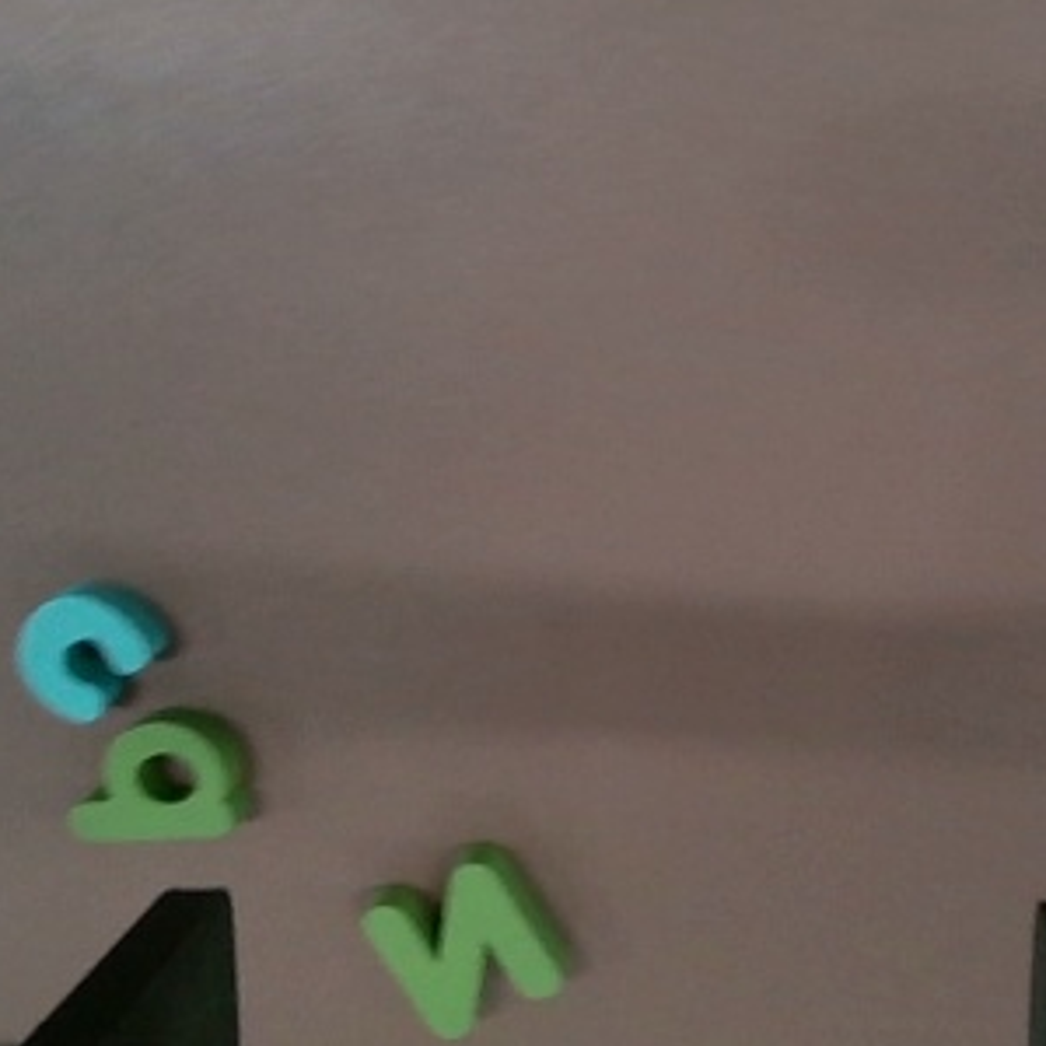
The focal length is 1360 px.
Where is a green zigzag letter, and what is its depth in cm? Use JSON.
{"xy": [495, 918], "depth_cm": 26.0}
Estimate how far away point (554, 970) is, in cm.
26.2
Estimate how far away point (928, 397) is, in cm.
23.6
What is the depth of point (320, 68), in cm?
23.0
